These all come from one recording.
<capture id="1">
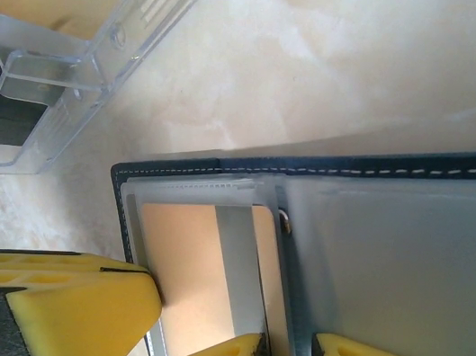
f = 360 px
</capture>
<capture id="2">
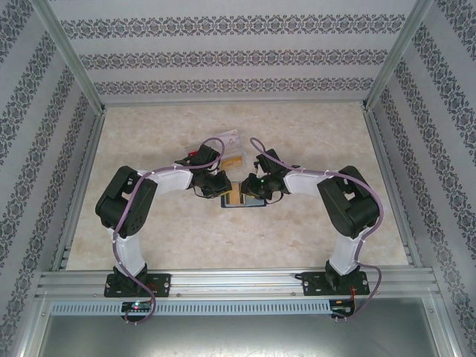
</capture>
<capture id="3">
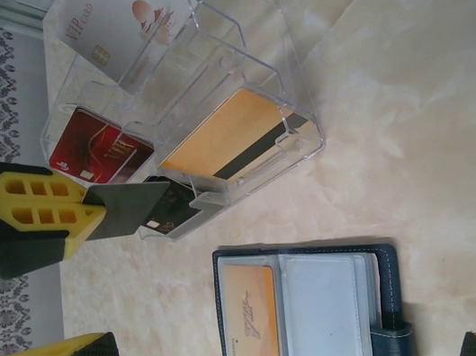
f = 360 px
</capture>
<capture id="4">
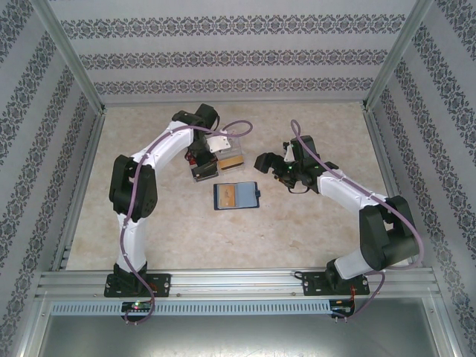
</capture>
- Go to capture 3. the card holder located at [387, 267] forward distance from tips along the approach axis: 8.4 cm.
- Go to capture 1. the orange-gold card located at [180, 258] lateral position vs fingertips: 3.5 cm left.
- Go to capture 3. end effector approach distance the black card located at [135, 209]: 16.8 cm.
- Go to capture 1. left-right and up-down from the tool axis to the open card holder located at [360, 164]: 1.5 cm right / 5.0 cm up.
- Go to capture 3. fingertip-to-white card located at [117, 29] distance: 20.1 cm.
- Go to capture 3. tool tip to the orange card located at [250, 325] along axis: 12.4 cm.
